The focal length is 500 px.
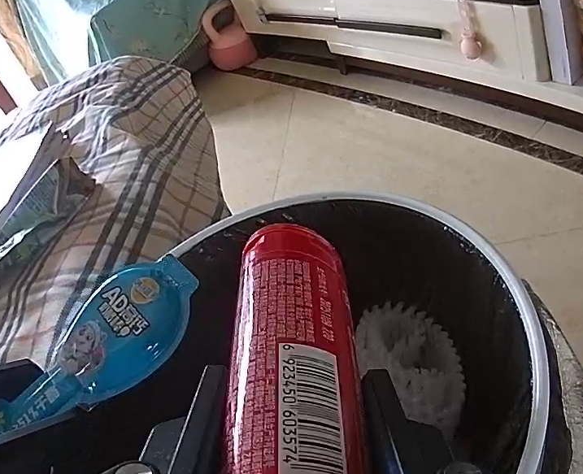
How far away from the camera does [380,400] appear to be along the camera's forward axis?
0.102 m

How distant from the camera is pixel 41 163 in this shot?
44.9cm

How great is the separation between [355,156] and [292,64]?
0.628 m

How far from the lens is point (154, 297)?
0.543 ft

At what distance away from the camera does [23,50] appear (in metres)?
2.118

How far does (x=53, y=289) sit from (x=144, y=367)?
17.5 cm

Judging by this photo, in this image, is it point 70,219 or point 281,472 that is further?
point 70,219

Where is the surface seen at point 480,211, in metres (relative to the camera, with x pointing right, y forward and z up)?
(0.345, 0.870, 0.047)

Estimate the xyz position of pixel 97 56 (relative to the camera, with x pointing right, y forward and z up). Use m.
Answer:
(-0.658, 1.536, 0.617)

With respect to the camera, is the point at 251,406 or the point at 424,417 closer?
the point at 251,406

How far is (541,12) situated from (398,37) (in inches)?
15.83

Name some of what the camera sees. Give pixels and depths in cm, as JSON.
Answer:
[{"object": "red tube", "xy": [294, 385], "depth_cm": 9.9}]

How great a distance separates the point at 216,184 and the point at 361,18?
0.900 metres

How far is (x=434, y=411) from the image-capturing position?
203 mm

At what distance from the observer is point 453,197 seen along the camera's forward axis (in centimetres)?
92.6

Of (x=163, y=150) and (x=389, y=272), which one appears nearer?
(x=389, y=272)

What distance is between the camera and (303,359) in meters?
0.105

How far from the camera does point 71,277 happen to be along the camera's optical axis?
30.0 cm
